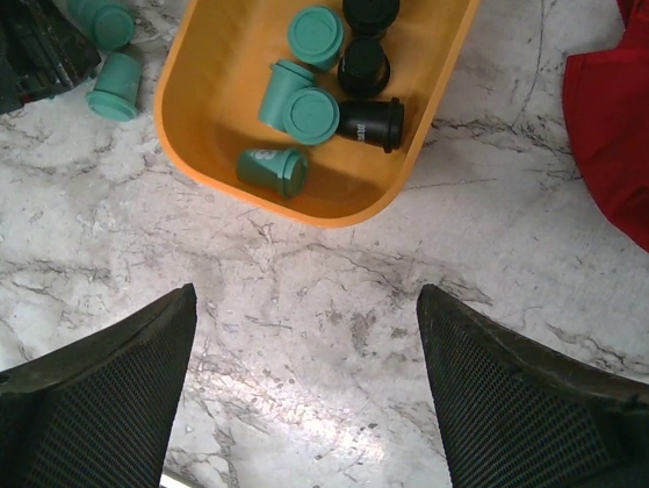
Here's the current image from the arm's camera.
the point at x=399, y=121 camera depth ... 295 mm
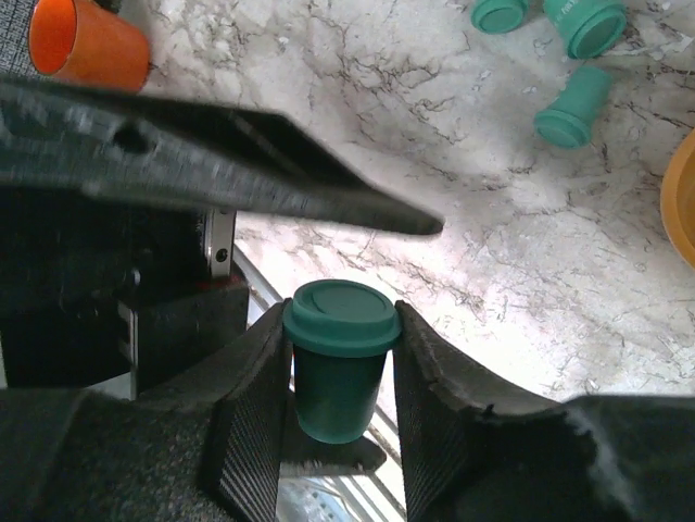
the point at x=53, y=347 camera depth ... 139 mm
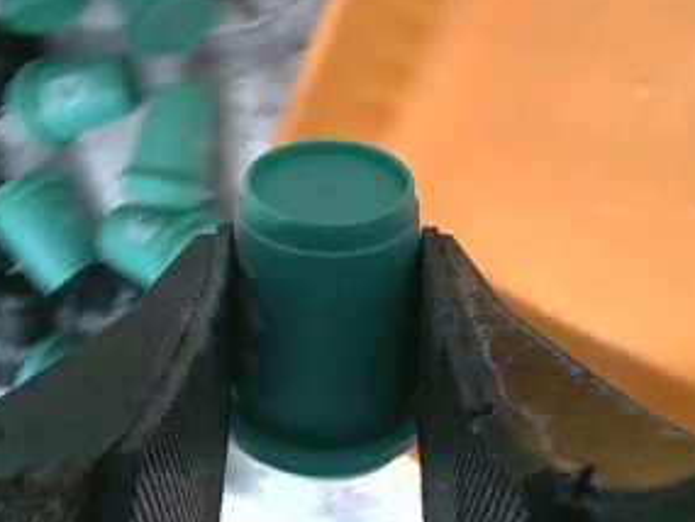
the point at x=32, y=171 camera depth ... 372 mm
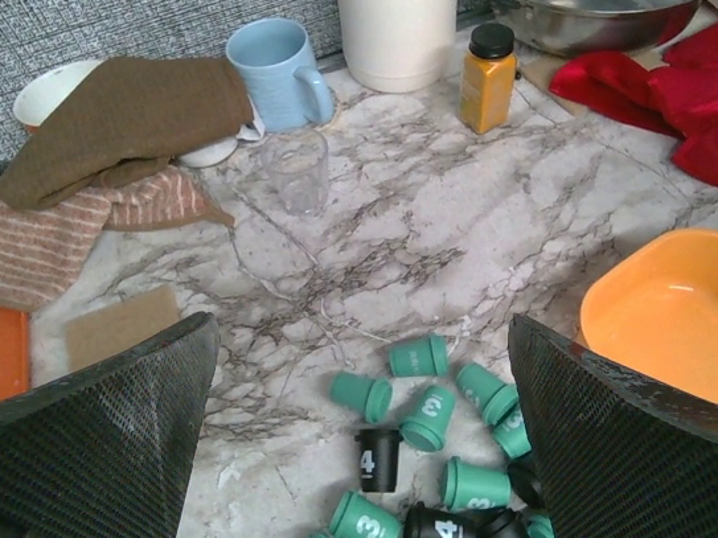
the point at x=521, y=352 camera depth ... 137 mm
